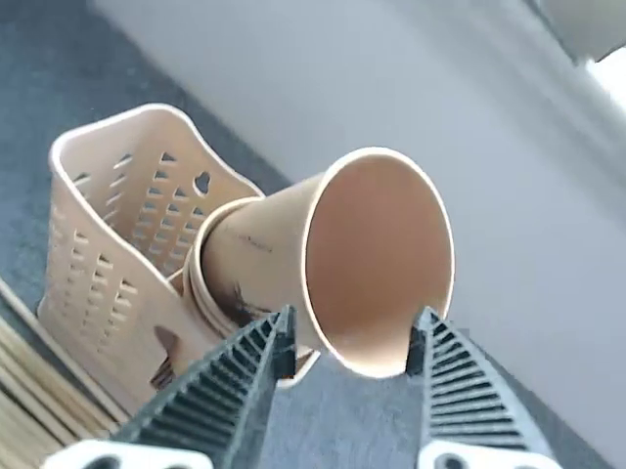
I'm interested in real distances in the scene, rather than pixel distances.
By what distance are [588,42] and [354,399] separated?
1.041 ft

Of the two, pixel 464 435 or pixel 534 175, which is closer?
pixel 464 435

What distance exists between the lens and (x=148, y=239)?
30.2 centimetres

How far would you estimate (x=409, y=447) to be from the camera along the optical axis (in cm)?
38.6

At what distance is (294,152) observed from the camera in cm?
46.4

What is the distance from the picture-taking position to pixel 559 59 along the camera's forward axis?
296 mm

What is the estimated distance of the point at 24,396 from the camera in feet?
0.859

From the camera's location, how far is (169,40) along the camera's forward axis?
0.453 m

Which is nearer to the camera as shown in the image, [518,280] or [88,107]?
[88,107]

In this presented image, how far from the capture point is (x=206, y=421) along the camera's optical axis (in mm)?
85

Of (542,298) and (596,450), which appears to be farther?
(596,450)

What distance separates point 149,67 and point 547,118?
388 mm

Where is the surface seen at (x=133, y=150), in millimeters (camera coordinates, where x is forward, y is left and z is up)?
(241, 104, 46)

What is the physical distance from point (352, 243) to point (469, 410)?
123 mm

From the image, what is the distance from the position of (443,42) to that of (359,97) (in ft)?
0.284

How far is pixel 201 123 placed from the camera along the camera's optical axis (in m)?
0.464

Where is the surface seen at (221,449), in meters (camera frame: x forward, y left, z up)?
(0.079, 0.018, -0.039)

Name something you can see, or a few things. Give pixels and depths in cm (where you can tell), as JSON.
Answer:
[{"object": "tan paper cup", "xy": [381, 265], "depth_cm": 19.7}, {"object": "beige perforated basket", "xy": [109, 216]}]
